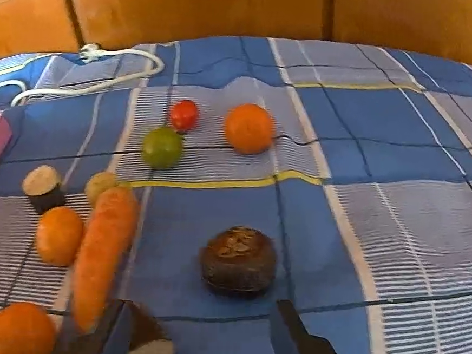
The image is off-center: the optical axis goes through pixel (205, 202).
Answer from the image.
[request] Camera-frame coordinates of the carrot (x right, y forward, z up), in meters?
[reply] [-0.053, 0.183, -0.019]
